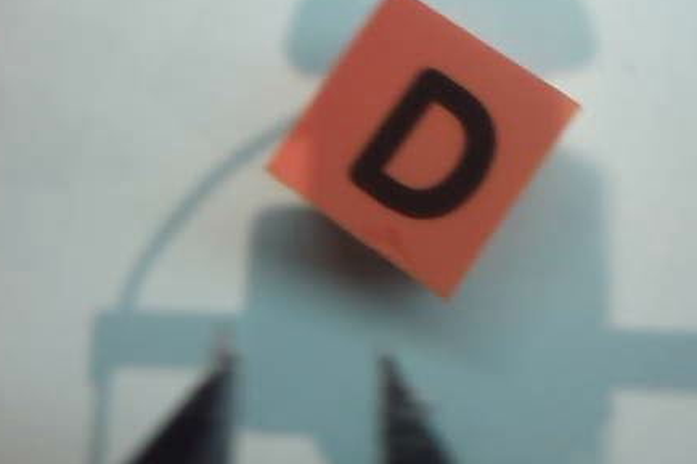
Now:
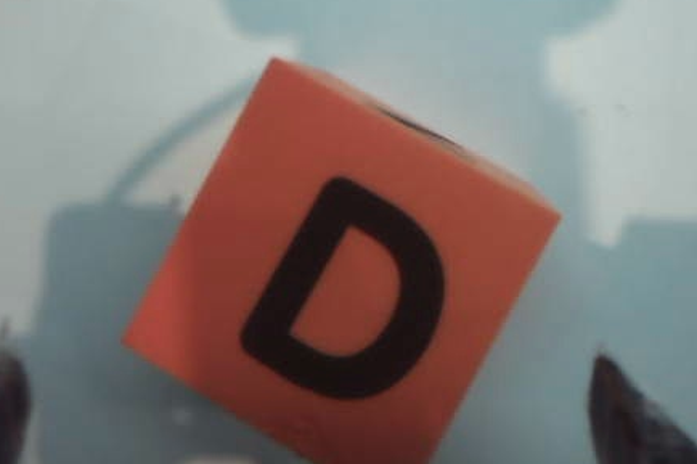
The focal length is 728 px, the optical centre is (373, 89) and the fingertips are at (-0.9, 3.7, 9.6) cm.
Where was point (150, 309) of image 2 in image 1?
[287, 147]
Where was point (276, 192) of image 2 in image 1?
[383, 75]
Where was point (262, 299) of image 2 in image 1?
[366, 147]
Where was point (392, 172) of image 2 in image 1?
[467, 66]
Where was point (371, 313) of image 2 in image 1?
[442, 161]
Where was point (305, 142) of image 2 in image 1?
[408, 41]
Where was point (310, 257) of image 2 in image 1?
[403, 120]
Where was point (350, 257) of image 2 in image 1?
[431, 122]
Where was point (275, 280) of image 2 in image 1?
[377, 134]
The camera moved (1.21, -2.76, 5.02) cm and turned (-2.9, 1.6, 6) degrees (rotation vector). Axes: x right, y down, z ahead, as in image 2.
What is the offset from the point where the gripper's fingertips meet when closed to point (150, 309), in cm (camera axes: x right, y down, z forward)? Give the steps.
In image 1: (287, 147)
Lens distortion: small
Without the rotation = (287, 147) rotated by (2.9, -1.6, -6) degrees = (271, 120)
Parallax in y = 120 − 309 = -189 px
Pixels from centre = 120 − 89 = 31 px
Depth = (focal length × move down − pixels from centre × move ahead) ÷ parallax = (728 × (-2.76) − 31 × 5.02) ÷ (-189) = (-2009.28 − 155.62) ÷ (-189) = -2164.9 ÷ (-189) = 11.5 cm
Right of the camera = (x − centre x) × depth ÷ focal length = (150 − 373) × 11.5 ÷ 728 = -3.5 cm
Down from the camera = (y − centre y) × depth ÷ focal length = (309 − 89) × 11.5 ÷ 728 = 3.5 cm
From the fingertips = (right, down, depth) − fingertips = (-3.5, 3.5, 11.5) − (-0.9, 3.7, 9.6) = (-2.6, -0.2, 1.9) cm
Would closing now pinch that exact spot? no
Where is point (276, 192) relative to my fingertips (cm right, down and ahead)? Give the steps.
In image 1: (383, 75)
Lens distortion: small
Without the rotation = (383, 75) rotated by (2.9, -1.6, -6) degrees = (359, 38)
Parallax in y = 38 − 192 = -154 px
Pixels from centre = 38 − 89 = -51 px
Depth = (focal length × move down − pixels from centre × move ahead) ÷ parallax = (728 × (-2.76) − (-51) × 5.02) ÷ (-154) = (-2009.28 − (-256.02)) ÷ (-154) = -1753.26 ÷ (-154) = 11.4 cm
Right of the camera = (x − centre x) × depth ÷ focal length = (276 − 373) × 11.4 ÷ 728 = -1.5 cm
Down from the camera = (y − centre y) × depth ÷ focal length = (192 − 89) × 11.4 ÷ 728 = 1.6 cm
From the fingertips = (right, down, depth) − fingertips = (-1.5, 1.6, 11.4) − (-0.9, 3.7, 9.6) = (-0.6, -2.1, 1.8) cm
Would closing now pinch that exact spot? no
